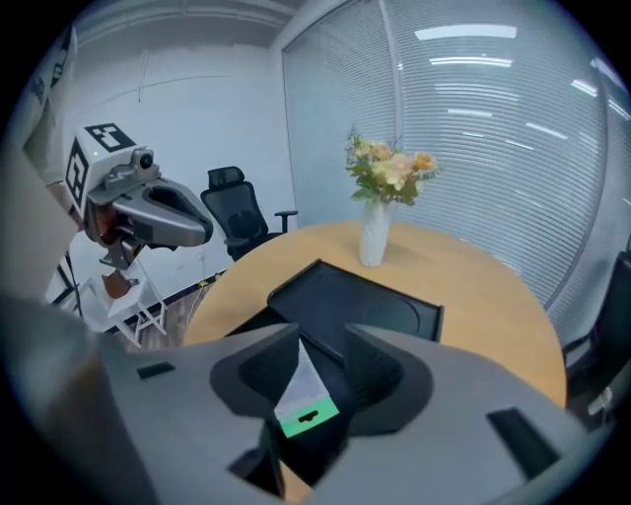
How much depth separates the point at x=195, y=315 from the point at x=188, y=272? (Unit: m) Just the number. 1.01
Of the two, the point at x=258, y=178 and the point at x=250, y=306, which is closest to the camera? point at x=250, y=306
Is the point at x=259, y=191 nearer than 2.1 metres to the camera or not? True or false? True.
